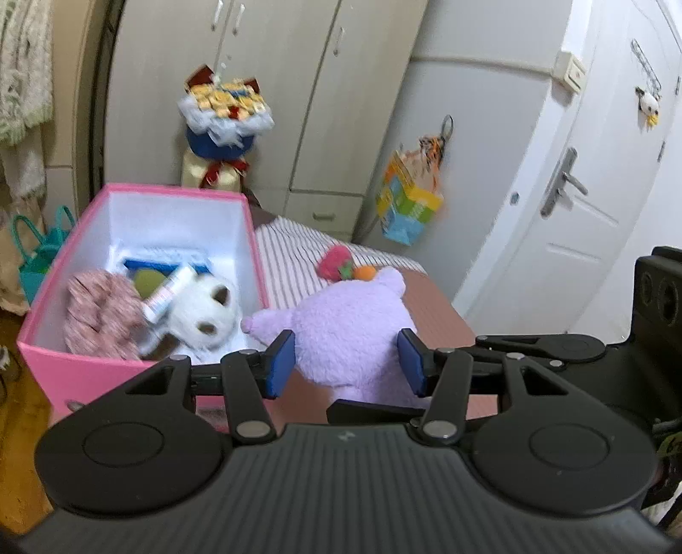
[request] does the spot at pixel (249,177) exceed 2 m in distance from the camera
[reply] no
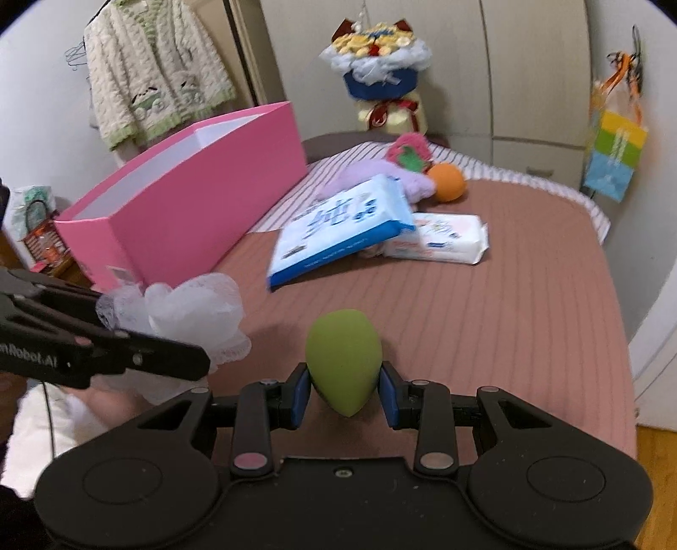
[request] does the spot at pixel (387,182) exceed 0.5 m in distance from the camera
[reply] no
